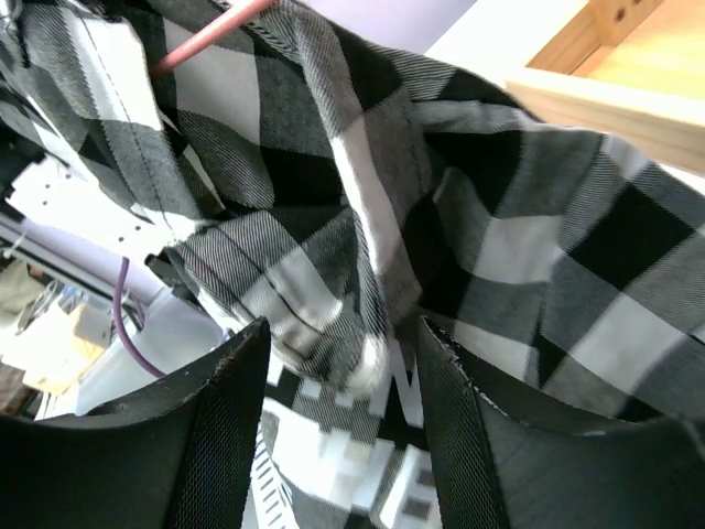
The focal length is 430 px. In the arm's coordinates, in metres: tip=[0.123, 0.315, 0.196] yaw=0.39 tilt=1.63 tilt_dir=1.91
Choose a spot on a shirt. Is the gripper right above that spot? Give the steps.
Shirt: pixel (332, 320)
Where the gripper would land: (523, 471)
Gap right in the image ≈ -0.006 m
Gap up in the image ≈ 0.008 m
Image right, in the arm's axes = (cos(yaw), sin(yaw)) = (cos(0.39), sin(0.39)) = (0.925, 0.380)
Image up, in the arm's axes = (-sin(yaw), cos(yaw)) = (-0.380, 0.925)
Move = gap right * image right + gap up * image up = -0.006 * (0.925, 0.380) + 0.008 * (-0.380, 0.925) = (-0.009, 0.005) m
Target = tip + move = (0.123, 0.315) + (-0.009, 0.005) = (0.114, 0.320) m
Length of the move = sqrt((-0.009)^2 + 0.005^2) = 0.010 m
Lined up (within 0.02 m)? 0.010 < 0.02, so yes
